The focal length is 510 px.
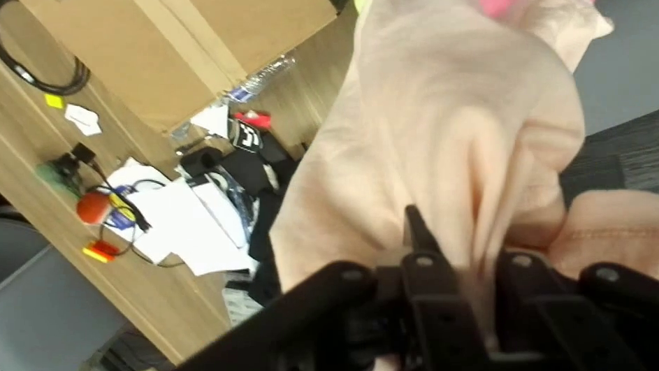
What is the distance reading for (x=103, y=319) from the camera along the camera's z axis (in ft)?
5.575

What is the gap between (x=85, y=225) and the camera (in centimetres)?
141.7

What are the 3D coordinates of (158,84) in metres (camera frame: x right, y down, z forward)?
(-0.240, -0.144, 0.731)

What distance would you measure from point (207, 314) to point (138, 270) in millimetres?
241

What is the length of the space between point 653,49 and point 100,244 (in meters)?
1.395

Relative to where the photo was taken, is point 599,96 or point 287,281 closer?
point 287,281

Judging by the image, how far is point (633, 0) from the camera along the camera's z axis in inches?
35.01

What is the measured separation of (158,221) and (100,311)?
1.903 feet

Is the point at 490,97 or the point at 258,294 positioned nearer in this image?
the point at 490,97

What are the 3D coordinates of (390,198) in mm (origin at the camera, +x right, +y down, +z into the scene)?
(19, 4, 159)

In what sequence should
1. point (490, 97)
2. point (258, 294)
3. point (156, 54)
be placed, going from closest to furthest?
point (490, 97) → point (156, 54) → point (258, 294)

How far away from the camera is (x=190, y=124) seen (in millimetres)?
1109

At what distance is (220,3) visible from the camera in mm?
631

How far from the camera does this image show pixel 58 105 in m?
1.160

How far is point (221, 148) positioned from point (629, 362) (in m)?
1.095

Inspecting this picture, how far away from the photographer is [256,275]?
120.4 centimetres

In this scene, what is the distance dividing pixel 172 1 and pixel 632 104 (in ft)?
2.904

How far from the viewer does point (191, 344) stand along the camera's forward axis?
170.0 cm

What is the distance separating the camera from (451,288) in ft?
0.375

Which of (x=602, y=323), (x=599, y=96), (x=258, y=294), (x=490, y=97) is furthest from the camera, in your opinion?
(x=258, y=294)

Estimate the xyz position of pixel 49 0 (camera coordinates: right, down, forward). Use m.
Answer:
(-0.368, -0.244, 0.684)

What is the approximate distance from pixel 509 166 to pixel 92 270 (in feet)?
5.292

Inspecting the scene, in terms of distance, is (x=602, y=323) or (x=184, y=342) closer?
(x=602, y=323)
